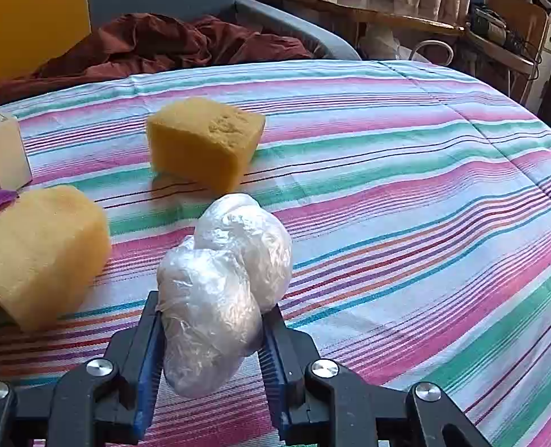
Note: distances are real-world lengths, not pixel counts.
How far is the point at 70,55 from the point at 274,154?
37.6cm

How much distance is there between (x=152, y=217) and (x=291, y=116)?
15.5 centimetres

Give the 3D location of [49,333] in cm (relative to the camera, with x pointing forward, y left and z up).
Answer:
(11.9, 9.2, -4.8)

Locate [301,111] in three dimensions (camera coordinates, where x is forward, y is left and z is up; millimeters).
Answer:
(289, -25, 95)

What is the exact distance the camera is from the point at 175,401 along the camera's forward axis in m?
0.111

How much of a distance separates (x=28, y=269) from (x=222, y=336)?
7.8 centimetres

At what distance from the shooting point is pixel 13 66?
58.4cm

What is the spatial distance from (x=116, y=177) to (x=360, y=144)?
180 mm

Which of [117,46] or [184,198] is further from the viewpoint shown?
[117,46]

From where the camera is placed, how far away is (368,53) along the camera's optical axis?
2.840ft

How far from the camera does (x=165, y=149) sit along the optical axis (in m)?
0.191

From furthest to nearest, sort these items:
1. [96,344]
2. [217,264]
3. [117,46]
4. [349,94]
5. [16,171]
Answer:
[117,46] → [349,94] → [16,171] → [96,344] → [217,264]

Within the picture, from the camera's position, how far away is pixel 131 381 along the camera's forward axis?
0.071 m

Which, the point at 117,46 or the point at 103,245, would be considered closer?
the point at 103,245

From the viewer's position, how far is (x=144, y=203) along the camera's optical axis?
187 mm

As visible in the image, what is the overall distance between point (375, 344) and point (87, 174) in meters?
0.193

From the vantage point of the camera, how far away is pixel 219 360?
89 millimetres

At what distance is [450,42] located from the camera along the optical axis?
0.913 m

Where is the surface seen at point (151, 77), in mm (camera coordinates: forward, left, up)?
(325, 126, 154)

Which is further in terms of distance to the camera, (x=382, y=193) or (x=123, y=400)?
(x=382, y=193)

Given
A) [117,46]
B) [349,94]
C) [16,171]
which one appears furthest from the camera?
[117,46]

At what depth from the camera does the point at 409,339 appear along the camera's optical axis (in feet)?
0.470

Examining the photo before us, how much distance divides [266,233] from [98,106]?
0.811 feet
